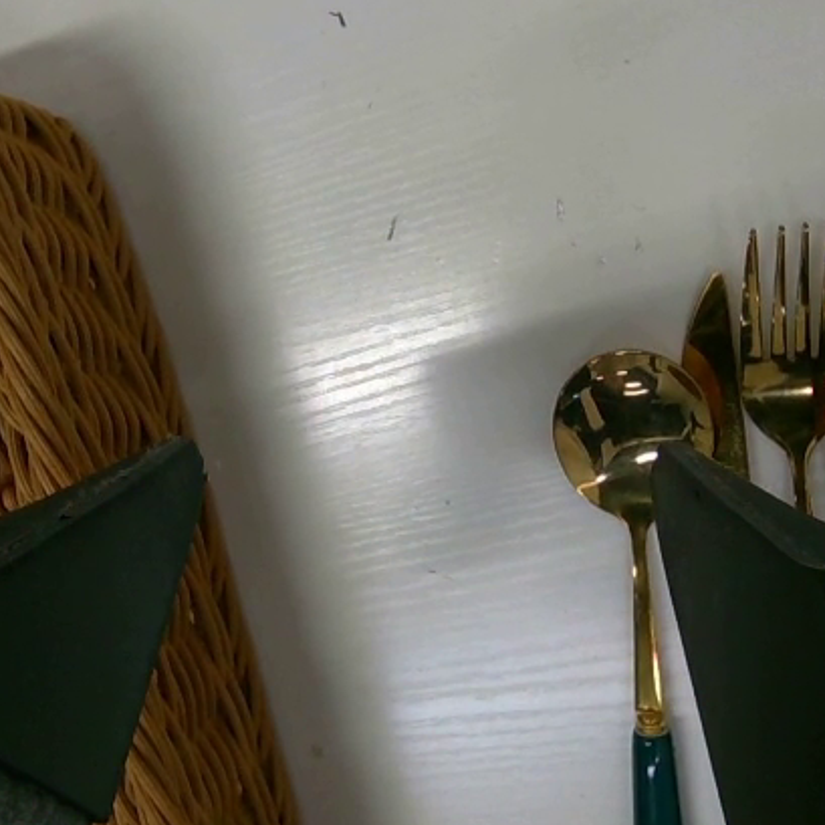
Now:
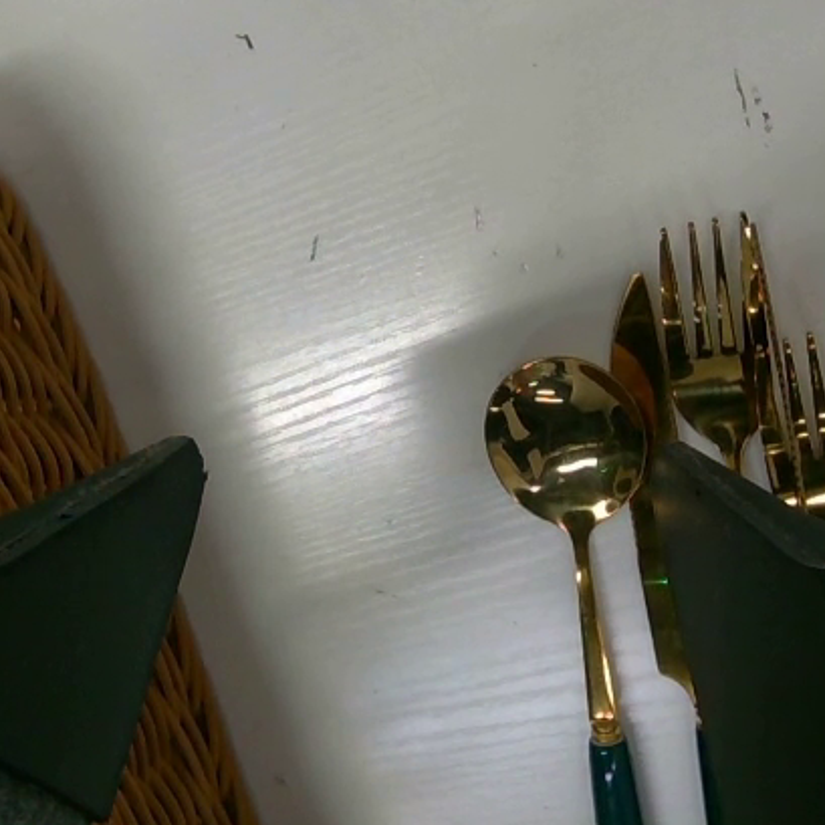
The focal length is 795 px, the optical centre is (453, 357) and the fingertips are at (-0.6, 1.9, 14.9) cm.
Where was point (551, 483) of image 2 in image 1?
[616, 473]
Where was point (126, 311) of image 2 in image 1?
[196, 278]
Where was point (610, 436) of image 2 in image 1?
[686, 431]
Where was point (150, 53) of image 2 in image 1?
[240, 24]
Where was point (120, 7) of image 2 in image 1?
out of view
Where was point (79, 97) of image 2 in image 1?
[166, 63]
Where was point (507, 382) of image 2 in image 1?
[588, 370]
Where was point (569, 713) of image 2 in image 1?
[614, 703]
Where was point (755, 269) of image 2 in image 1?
out of view
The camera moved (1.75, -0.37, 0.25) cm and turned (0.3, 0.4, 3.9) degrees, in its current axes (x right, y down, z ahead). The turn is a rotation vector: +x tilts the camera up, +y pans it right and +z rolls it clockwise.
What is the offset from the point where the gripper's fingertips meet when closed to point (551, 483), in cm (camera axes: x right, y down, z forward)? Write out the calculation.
In image 1: (616, 473)
Lens distortion: small
Corrected for the turn = (616, 473) rotated by (-0.3, -0.4, -3.9) degrees = (618, 466)
Shift in x = 618 − 551 = 67 px
Pixels from centre = 618 − 453 = 165 px
Depth = (focal length × move right − pixels from centre × move ahead) ÷ shift = (795 × 1.75 − 165 × 0.25) ÷ 67 = (1391.25 − 41.25) ÷ 67 = 1350 ÷ 67 = 20.1 cm
Right of the camera = (x − centre x) × depth ÷ focal length = (551 − 453) × 20.1 ÷ 795 = 2.5 cm
Down from the camera = (y − centre y) × depth ÷ focal length = (483 − 357) × 20.1 ÷ 795 = 3.2 cm
Offset = (right, down, depth) − fingertips = (2.5, 3.2, 20.1) − (-0.6, 1.9, 14.9) = (3.1, 1.3, 5.2) cm
Between the fingers? no
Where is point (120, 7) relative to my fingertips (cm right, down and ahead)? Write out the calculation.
In image 1: out of view, so can't triangulate
Estimated depth ≈ 22.3 cm
Right of the camera ≈ -9.5 cm
Down from the camera ≈ -10.0 cm
Offset = (right, down, depth) − fingertips = (-9.5, -10.0, 22.3) − (-0.6, 1.9, 14.9) = (-8.9, -11.9, 7.4) cm
Between the fingers? no
